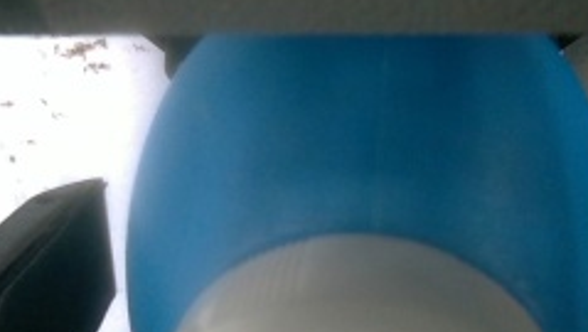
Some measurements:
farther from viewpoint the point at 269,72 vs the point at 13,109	point at 13,109
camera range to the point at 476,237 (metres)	0.062
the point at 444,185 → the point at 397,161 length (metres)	0.007
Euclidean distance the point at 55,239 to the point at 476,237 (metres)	0.060
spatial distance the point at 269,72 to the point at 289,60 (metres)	0.003
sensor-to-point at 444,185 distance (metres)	0.068
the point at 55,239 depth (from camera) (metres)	0.079
